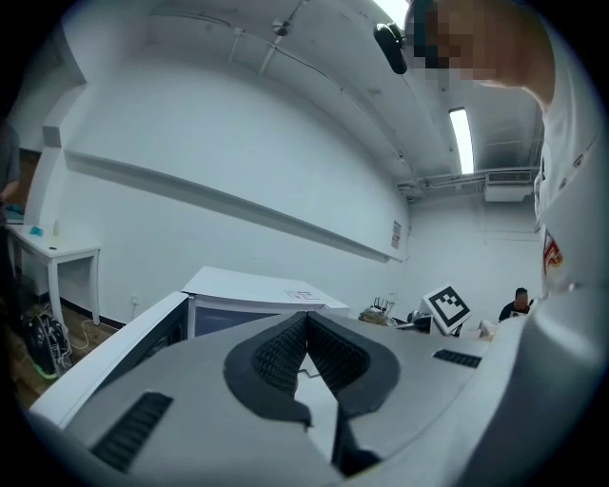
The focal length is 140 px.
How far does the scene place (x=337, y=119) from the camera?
5.552 feet

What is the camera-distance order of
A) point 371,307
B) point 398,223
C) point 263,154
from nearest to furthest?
point 263,154 < point 371,307 < point 398,223

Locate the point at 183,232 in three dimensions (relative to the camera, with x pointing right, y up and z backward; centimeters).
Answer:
(-104.5, 9.0, -102.1)

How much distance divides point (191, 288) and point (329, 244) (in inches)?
69.68

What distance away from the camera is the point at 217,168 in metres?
1.020

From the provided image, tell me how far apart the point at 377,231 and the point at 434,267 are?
179.2 cm

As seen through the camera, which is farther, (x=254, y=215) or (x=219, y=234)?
(x=254, y=215)

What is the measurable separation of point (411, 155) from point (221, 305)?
329.4 centimetres

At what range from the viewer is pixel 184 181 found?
0.910m

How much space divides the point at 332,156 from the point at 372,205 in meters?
1.042

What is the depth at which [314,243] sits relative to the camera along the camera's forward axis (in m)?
1.787

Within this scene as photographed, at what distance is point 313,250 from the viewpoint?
178.0 cm

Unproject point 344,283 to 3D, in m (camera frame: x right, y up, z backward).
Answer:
(0.620, -0.631, -2.117)

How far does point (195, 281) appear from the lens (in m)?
0.299

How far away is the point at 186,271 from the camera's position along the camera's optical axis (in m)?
1.039

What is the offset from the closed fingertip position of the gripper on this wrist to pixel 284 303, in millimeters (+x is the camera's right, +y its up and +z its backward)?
(-55, -95, -222)

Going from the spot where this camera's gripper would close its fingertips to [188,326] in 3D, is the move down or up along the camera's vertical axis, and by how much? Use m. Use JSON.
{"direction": "down", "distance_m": 0.120}

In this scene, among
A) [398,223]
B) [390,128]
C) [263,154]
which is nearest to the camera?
[263,154]

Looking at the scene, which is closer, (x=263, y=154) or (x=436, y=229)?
(x=263, y=154)

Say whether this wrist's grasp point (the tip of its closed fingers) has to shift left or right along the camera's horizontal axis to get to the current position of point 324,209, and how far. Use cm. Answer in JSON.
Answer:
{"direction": "right", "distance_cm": 23.1}

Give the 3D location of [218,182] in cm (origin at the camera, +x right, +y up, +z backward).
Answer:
(-71.5, 50.7, -103.8)

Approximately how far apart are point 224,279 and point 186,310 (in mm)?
181

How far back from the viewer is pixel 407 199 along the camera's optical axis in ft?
10.210

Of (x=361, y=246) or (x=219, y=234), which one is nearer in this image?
(x=219, y=234)

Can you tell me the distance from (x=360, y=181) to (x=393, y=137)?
99.3 cm

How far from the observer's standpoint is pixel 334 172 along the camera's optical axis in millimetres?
1713

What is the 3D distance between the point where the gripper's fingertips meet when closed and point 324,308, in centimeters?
30.2
